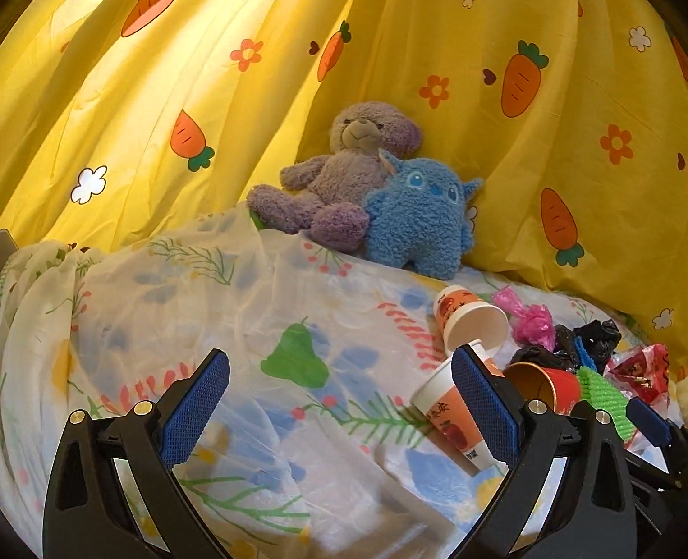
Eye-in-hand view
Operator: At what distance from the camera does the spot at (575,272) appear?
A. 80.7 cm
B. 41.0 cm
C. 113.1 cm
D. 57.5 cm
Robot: B
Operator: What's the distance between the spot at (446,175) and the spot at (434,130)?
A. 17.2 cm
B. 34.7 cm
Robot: A
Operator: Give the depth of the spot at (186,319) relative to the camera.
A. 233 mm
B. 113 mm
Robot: A
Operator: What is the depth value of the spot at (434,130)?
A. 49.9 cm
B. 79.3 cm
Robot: A
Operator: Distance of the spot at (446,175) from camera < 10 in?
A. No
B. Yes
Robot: A
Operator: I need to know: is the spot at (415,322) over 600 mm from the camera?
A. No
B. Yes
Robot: A
